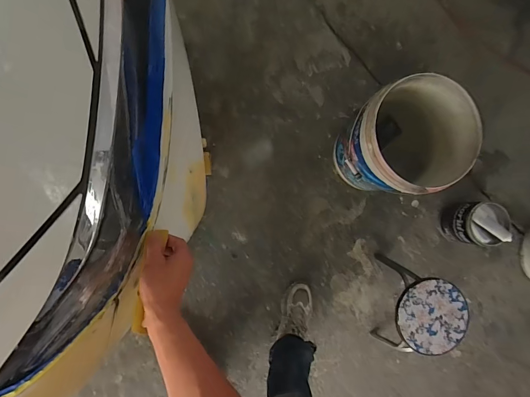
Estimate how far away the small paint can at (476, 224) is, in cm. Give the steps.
Edges: (439, 223), (512, 224)
True size ≈ 26.4 cm
Apparent size = sqrt((512 - 439)^2 + (224 - 223)^2) = 73 px
Focal length ≈ 320 px
Depth = focal length * true size / apparent size = 320 * 26.4 / 73 = 115.7 cm
